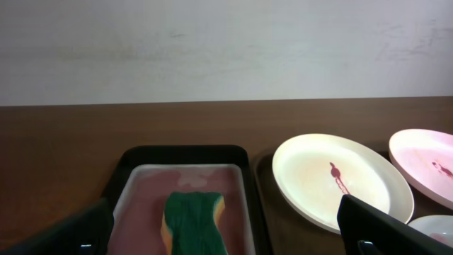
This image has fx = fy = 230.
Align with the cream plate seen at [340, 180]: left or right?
Right

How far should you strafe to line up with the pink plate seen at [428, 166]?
Right by 33.2 cm

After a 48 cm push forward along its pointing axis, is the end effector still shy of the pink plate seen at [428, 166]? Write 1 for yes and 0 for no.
0

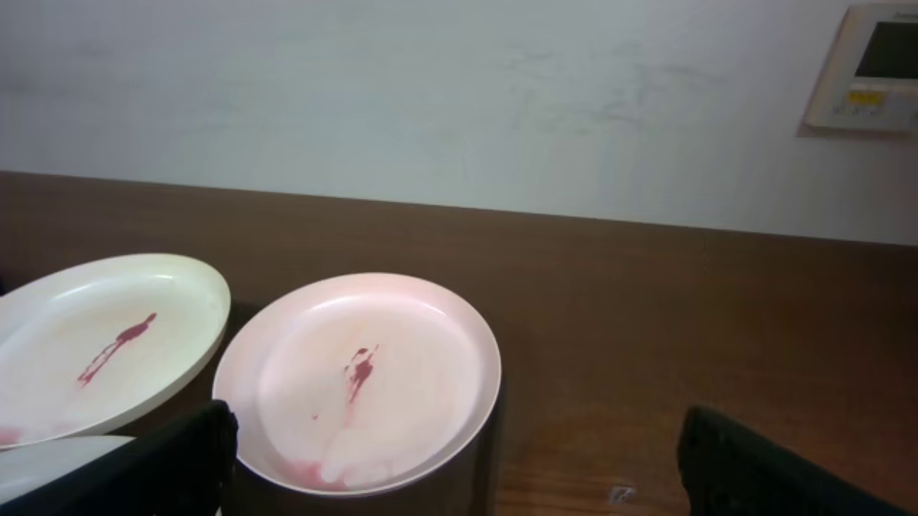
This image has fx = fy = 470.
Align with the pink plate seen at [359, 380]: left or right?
Left

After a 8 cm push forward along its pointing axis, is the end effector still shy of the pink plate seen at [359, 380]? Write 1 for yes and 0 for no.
1

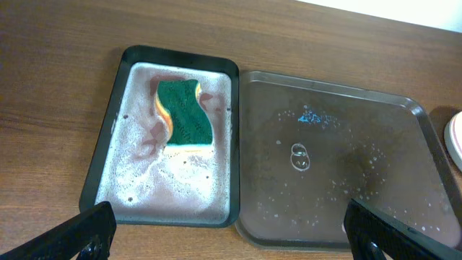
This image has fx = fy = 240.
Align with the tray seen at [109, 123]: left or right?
Left

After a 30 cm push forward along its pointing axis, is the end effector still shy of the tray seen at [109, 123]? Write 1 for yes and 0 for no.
0

